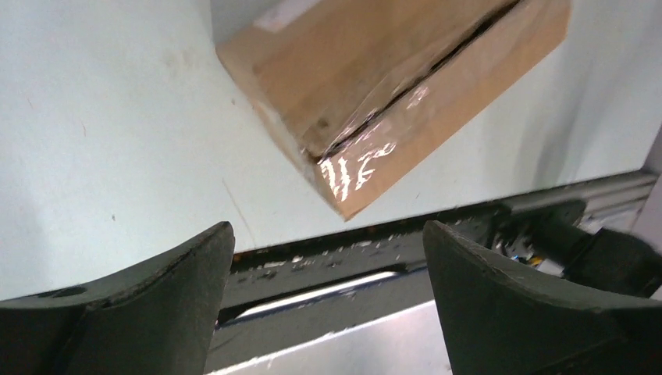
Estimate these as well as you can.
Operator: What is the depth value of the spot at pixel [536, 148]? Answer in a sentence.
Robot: The distance between the lens and the spot at pixel [536, 148] is 43.3 cm.
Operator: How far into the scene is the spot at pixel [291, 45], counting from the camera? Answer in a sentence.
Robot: The spot at pixel [291, 45] has a depth from the camera of 14.4 cm.
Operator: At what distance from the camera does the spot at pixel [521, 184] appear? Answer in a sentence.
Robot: The depth of the spot at pixel [521, 184] is 45.0 cm.
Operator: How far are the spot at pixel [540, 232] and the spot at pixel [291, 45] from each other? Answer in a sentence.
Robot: The actual distance between the spot at pixel [540, 232] and the spot at pixel [291, 45] is close to 46.9 cm.
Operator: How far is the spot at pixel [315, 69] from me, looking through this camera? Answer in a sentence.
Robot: The range from the camera to the spot at pixel [315, 69] is 15.0 cm.
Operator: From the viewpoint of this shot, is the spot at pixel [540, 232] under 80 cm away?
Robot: Yep
